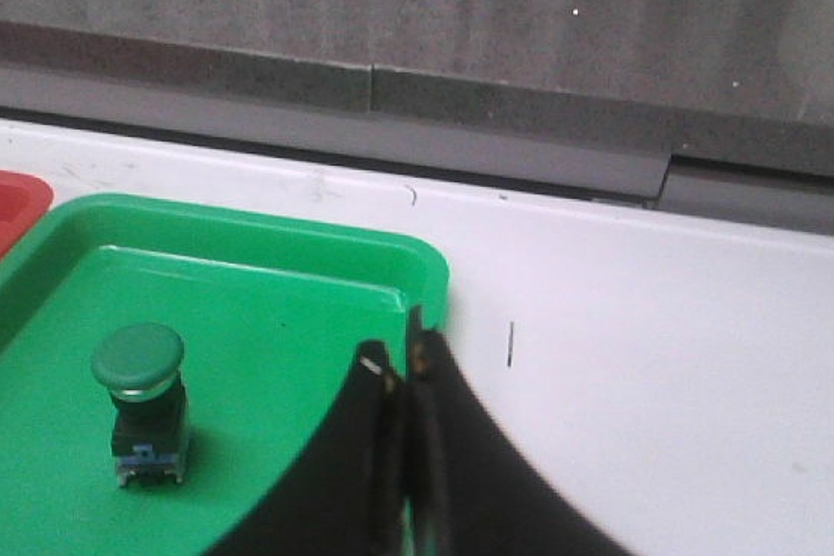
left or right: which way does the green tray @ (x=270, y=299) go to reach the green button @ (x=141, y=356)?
Left

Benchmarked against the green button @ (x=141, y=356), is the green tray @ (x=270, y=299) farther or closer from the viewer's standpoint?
Farther

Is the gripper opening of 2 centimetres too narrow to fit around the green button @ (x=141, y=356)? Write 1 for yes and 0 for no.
1

